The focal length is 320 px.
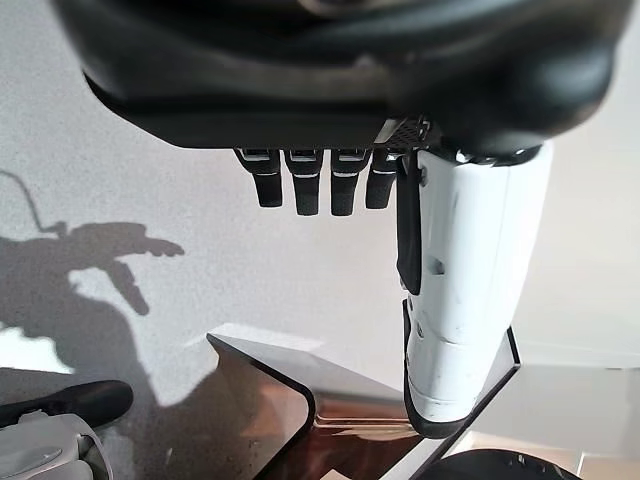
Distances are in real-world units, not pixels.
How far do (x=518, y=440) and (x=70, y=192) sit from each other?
1.379 meters

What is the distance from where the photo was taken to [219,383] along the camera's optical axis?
0.675 m

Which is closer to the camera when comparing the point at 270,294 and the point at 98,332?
the point at 98,332

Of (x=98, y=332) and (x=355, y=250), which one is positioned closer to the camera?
(x=98, y=332)

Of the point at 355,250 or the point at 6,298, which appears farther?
the point at 355,250

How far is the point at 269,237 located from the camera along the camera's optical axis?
82.8 cm

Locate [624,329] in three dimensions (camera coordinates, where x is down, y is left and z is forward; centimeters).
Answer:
(40.3, -126.0, 134.6)

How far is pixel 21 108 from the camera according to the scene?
0.555m

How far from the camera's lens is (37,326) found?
0.515 meters

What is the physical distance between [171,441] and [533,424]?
1.127 m

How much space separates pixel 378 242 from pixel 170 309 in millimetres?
695

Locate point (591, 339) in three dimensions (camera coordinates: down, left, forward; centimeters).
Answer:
(48.0, -120.8, 145.7)

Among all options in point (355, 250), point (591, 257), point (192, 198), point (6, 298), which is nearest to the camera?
point (6, 298)

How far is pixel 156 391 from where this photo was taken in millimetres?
603

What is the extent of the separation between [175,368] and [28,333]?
24.1cm

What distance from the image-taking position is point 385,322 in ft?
3.434

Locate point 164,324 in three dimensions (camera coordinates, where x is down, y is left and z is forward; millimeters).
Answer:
(177, 324, 633)

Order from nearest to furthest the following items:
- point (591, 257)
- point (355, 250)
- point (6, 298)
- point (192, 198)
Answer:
1. point (6, 298)
2. point (192, 198)
3. point (355, 250)
4. point (591, 257)

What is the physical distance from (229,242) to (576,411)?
4.152 ft

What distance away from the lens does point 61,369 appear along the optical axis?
0.523m

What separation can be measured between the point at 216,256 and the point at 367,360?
21.43 inches

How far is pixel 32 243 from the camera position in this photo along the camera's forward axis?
1.742ft

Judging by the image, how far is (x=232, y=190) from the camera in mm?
789
